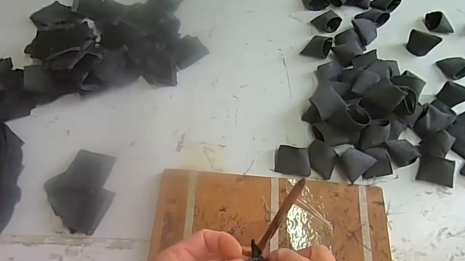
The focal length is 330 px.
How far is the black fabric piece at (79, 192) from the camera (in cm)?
40.0
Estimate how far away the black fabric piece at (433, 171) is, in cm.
42.5
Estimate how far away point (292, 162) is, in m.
0.408
